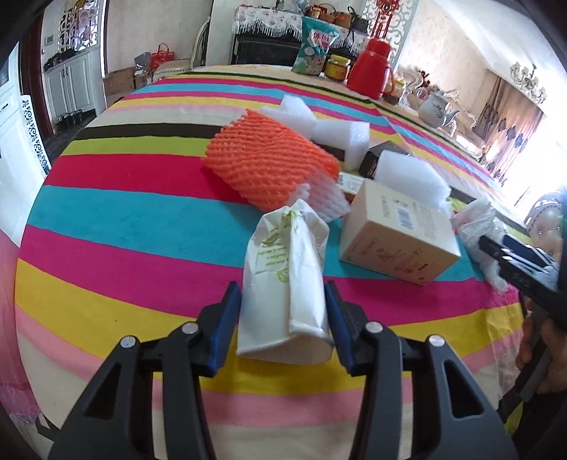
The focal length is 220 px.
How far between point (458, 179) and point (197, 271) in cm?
55.1

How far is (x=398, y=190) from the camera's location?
17.8cm

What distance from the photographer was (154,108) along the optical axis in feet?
0.982

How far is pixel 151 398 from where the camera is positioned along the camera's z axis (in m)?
0.051

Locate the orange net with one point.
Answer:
[269, 159]

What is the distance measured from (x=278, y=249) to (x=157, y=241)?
0.102 metres

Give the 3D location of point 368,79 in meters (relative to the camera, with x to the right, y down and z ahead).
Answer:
(0.292, -0.528, 0.570)

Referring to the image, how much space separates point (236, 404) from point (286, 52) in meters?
2.618

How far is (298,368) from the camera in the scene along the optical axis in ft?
0.383

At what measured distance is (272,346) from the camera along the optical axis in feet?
0.300

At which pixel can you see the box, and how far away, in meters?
(397, 234), 0.138 meters

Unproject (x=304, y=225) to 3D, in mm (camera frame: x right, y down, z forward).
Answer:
(12, -4, 122)

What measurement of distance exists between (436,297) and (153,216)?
0.900 feet

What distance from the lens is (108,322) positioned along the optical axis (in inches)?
4.08

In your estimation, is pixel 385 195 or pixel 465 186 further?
pixel 465 186

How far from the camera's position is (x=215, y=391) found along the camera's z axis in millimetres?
98

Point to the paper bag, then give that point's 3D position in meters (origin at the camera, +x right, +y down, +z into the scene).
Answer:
(287, 280), at (0.002, 0.023, 0.105)

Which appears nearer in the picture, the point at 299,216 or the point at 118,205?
the point at 299,216

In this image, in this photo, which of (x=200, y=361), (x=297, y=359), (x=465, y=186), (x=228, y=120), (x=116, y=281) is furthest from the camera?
(x=465, y=186)

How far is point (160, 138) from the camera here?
23.9 centimetres
